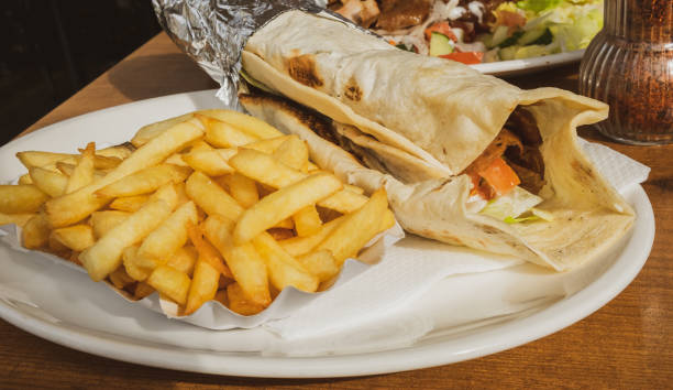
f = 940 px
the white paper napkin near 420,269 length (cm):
17.8
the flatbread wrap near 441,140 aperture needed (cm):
8.5
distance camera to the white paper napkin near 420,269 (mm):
433
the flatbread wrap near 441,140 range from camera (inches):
18.4
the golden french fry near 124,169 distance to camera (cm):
43.9
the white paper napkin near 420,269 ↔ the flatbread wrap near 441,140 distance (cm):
7.2
